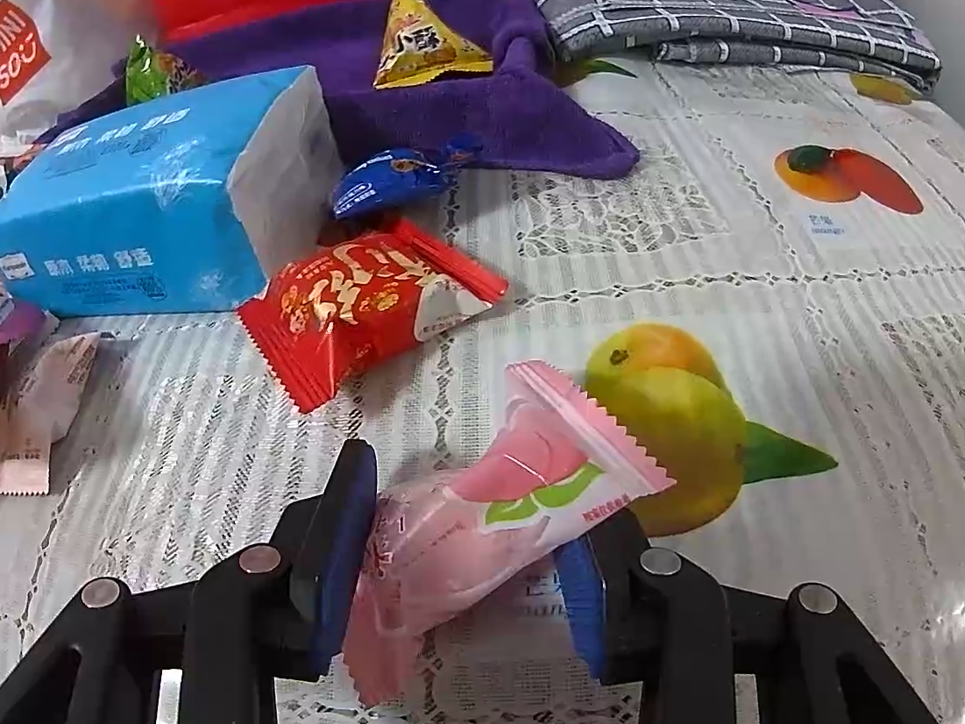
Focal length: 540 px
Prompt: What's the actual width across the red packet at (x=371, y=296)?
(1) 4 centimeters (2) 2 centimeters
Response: 1

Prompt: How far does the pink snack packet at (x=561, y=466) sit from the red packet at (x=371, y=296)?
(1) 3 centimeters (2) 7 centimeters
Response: 2

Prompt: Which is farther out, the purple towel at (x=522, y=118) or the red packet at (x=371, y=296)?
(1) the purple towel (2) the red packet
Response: 1

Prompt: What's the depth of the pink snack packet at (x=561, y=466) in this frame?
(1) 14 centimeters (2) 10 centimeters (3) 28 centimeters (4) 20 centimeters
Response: 2

